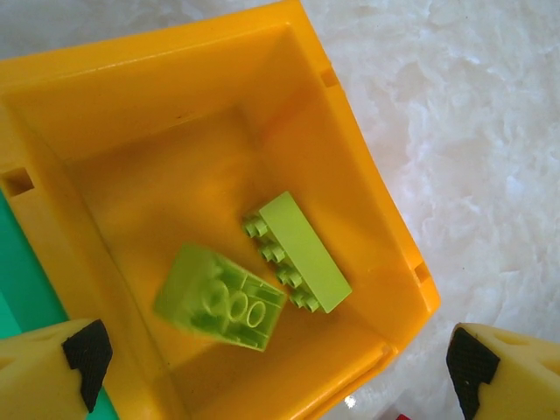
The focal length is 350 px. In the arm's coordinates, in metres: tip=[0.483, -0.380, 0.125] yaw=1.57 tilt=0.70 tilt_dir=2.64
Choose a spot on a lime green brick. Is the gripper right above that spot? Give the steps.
Lime green brick: at (211, 297)
Spot straight below the gripper: (226, 311)
Gap right in the picture ≈ -0.006 m
Gap up in the picture ≈ 0.006 m
Picture right, in the arm's axes = (cos(yaw), sin(yaw)) = (cos(1.57), sin(1.57)) = (0.001, 1.000)
Picture up, in the arm's axes = (-sin(yaw), cos(yaw)) = (-1.000, 0.001)
Move = gap right × picture right + gap up × picture up = -0.006 × (0.001, 1.000) + 0.006 × (-1.000, 0.001) = (-0.006, -0.006) m
New position = tip + move = (0.483, -0.380) + (-0.006, -0.006) = (0.477, -0.386) m
Length of the move = √((-0.006)² + (-0.006)²) = 0.008 m
Lined up (within 0.02 m)? 0.008 < 0.02, so yes
